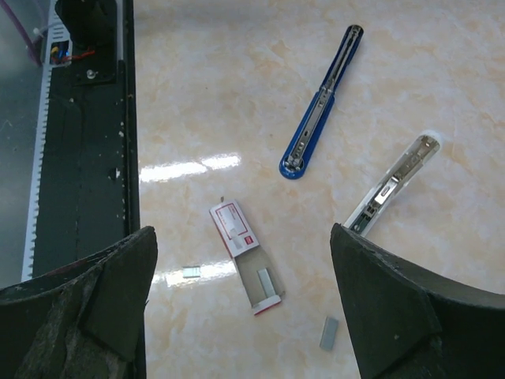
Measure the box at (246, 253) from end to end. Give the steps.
True size ≈ 13.9 cm
Edges: (224, 201), (270, 306)
Size in the image = √((270 - 224)² + (306 - 201)²) = 115 px
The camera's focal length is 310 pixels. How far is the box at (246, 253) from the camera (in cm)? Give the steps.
Distance from the camera = focal length · true size / size in the image = 310 · 13.9 / 115 = 37.5 cm
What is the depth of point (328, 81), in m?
0.461
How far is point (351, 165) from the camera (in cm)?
43.8
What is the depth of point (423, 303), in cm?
7.2
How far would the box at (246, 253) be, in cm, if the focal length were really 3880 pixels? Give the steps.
Distance from the camera = focal length · true size / size in the image = 3880 · 13.9 / 115 = 469.0 cm
